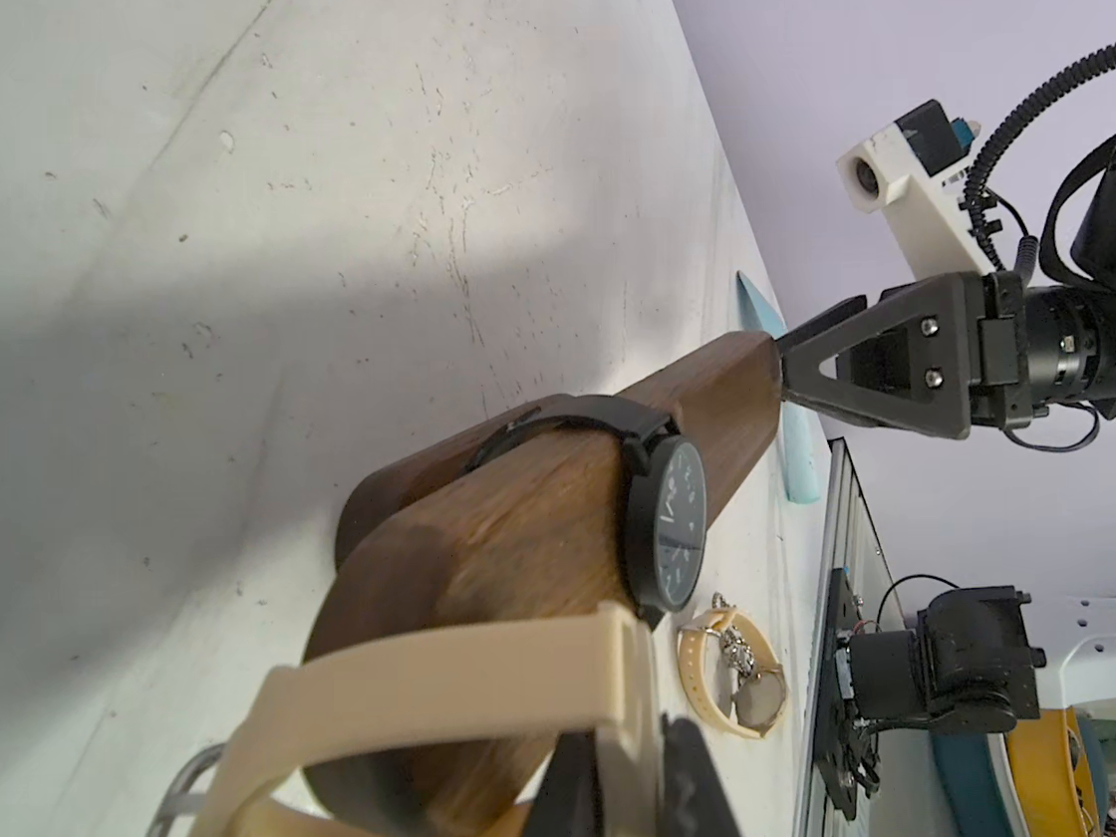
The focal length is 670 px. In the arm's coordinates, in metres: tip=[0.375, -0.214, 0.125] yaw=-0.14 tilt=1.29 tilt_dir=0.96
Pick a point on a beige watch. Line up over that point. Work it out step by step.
Beige watch: at (417, 701)
Going straight down, the gripper lands at: (504, 764)
Offset right in the image ≈ -0.029 m
Offset up in the image ≈ 0.005 m
Image right, in the arm's axes = (cos(yaw), sin(yaw)) = (cos(-0.14), sin(-0.14)) = (0.990, -0.140)
Image up, in the arm's axes = (-sin(yaw), cos(yaw)) = (0.140, 0.990)
Move = offset right * image right + offset up * image up = -0.029 * (0.990, -0.140) + 0.005 * (0.140, 0.990) = (-0.028, 0.009) m
New position = tip + move = (0.375, -0.214) + (-0.028, 0.009) = (0.347, -0.205) m
Length of the move = sqrt((-0.028)^2 + 0.009^2) = 0.029 m
Lined up already (within 0.02 m)? 0.029 >= 0.02, so no
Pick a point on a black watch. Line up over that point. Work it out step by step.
Black watch: at (663, 515)
Going straight down, the gripper lands at: (504, 764)
Offset right in the image ≈ 0.036 m
Offset up in the image ≈ 0.048 m
Image right, in the arm's axes = (cos(yaw), sin(yaw)) = (cos(-0.14), sin(-0.14)) = (0.990, -0.140)
Image up, in the arm's axes = (-sin(yaw), cos(yaw)) = (0.140, 0.990)
Move = offset right * image right + offset up * image up = 0.036 * (0.990, -0.140) + 0.048 * (0.140, 0.990) = (0.042, 0.042) m
New position = tip + move = (0.375, -0.214) + (0.042, 0.042) = (0.417, -0.172) m
Length of the move = sqrt(0.042^2 + 0.042^2) = 0.059 m
Lined up already (within 0.02 m)? 0.059 >= 0.02, so no
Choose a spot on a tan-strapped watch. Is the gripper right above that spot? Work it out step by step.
Tan-strapped watch: at (722, 627)
Going straight down, the gripper lands at: (504, 764)
Offset right in the image ≈ 0.237 m
Offset up in the image ≈ 0.074 m
Image right, in the arm's axes = (cos(yaw), sin(yaw)) = (cos(-0.14), sin(-0.14)) = (0.990, -0.140)
Image up, in the arm's axes = (-sin(yaw), cos(yaw)) = (0.140, 0.990)
Move = offset right * image right + offset up * image up = 0.237 * (0.990, -0.140) + 0.074 * (0.140, 0.990) = (0.245, 0.040) m
New position = tip + move = (0.375, -0.214) + (0.245, 0.040) = (0.620, -0.174) m
Length of the move = sqrt(0.245^2 + 0.040^2) = 0.248 m
Lined up (within 0.02 m)? 0.248 >= 0.02, so no
